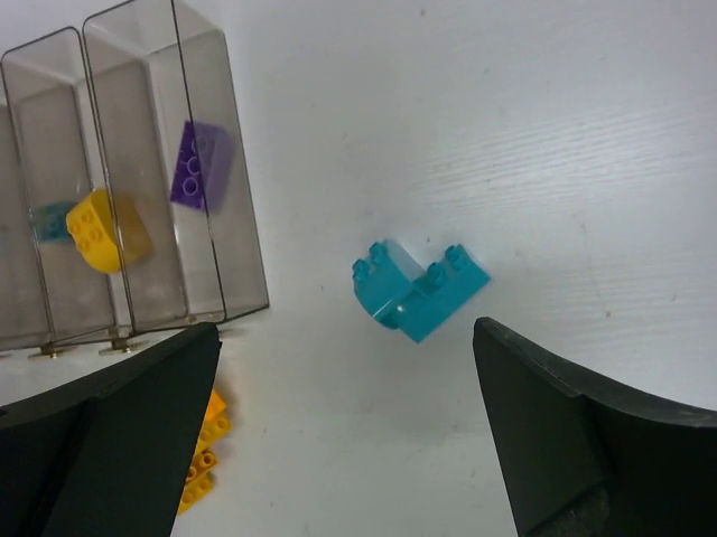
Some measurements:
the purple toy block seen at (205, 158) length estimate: 6 cm
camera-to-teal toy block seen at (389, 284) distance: 26 cm
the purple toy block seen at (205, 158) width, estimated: 4 cm
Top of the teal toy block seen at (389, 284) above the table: 6 cm
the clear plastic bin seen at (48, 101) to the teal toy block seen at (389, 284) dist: 36 cm
